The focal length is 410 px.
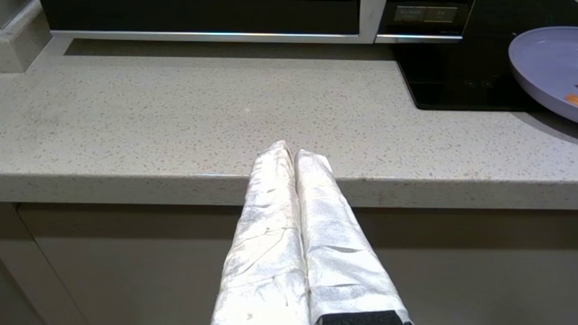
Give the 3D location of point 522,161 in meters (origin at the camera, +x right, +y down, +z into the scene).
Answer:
(0.209, 0.000, 0.391)

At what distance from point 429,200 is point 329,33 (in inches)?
8.86

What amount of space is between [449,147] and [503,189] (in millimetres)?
58

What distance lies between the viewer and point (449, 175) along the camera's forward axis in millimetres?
372

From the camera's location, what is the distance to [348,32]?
1.595 feet

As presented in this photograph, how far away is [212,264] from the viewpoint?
451mm

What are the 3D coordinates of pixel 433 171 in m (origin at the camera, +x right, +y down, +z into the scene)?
(0.126, 0.008, 0.375)

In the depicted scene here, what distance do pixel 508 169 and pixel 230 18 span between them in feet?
1.055

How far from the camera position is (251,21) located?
0.474 metres

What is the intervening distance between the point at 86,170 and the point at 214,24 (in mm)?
225

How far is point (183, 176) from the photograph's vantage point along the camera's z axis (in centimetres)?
35.6

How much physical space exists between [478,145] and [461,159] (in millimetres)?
30

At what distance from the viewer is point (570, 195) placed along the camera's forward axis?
382mm

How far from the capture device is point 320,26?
0.481 metres

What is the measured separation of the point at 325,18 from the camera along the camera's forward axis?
1.556ft

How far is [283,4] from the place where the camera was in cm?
46.3

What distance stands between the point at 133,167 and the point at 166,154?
0.031 metres

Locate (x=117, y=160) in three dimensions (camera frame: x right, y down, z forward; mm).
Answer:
(-153, -2, 360)
